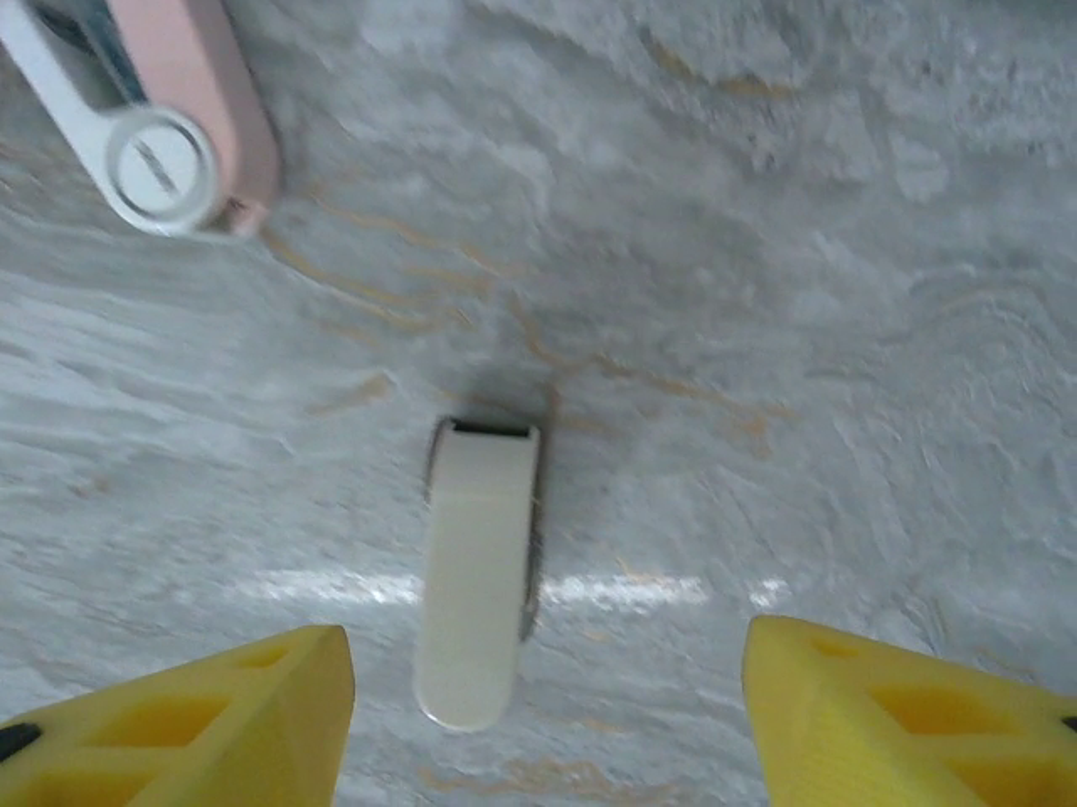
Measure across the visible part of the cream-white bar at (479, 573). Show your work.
Physical size ~ 7.3 cm
Endpoints: (469, 731), (490, 420)
Size in pixels = sqrt((490 - 469)**2 + (731 - 420)**2) = 312 px
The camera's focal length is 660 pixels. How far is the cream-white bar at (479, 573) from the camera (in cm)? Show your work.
Depth = focal length * physical size / size in pixels = 660 * 7.3 / 312 = 15.4 cm
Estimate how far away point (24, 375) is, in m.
0.178
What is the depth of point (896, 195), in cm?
15.3
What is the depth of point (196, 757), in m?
0.059
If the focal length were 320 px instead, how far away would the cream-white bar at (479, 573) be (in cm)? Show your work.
Depth = focal length * physical size / size in pixels = 320 * 7.3 / 312 = 7.5 cm
